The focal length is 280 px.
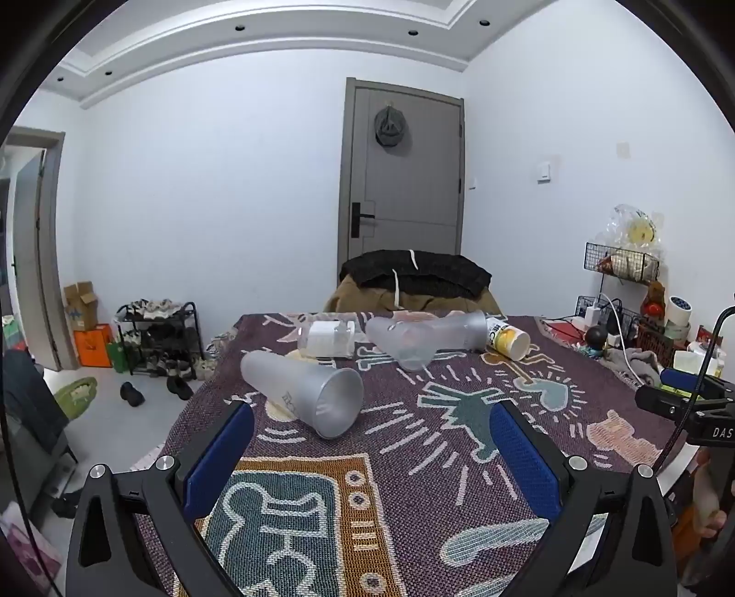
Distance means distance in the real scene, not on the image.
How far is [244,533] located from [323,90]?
2.175m

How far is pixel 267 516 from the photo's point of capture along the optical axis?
0.201 m

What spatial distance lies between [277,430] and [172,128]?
2.193 meters

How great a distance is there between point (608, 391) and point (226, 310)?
205.8cm

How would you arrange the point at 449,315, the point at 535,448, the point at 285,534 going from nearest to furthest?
the point at 535,448 < the point at 285,534 < the point at 449,315

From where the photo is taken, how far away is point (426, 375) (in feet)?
1.566

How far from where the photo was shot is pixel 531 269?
1262 mm

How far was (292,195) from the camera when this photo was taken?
1.668 metres

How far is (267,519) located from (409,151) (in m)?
2.048

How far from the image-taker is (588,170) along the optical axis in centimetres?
78.7

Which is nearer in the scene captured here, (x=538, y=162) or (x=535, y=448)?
(x=535, y=448)

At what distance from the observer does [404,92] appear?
1537mm

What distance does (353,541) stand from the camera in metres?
0.188

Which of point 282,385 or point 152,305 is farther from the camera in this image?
point 152,305

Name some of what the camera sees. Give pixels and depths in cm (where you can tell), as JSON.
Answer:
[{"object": "grey door", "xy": [404, 169], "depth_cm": 174.1}, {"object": "pale floor", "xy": [115, 427]}, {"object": "cap", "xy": [391, 127], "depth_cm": 152.5}, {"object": "black shoe rack", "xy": [158, 337], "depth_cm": 155.4}]

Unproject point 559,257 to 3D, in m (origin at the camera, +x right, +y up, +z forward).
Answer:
(0.864, 0.281, 1.058)

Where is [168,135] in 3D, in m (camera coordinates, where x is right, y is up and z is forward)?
(-1.425, 1.299, 1.297)

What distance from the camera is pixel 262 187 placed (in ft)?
5.275
